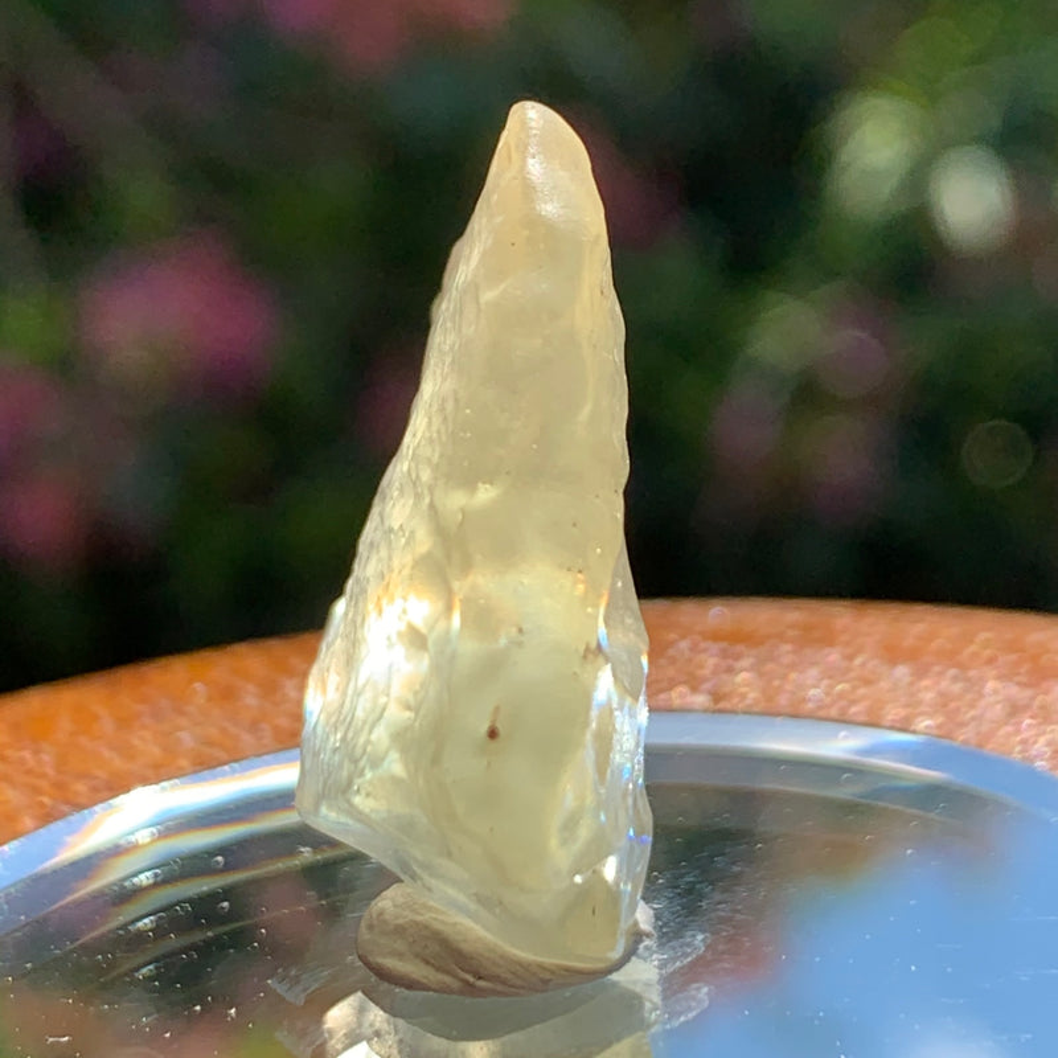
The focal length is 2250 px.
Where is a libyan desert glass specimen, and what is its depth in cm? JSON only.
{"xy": [503, 593], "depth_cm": 8.1}
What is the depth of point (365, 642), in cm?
8.5
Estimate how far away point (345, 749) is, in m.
0.084
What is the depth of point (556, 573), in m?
0.081
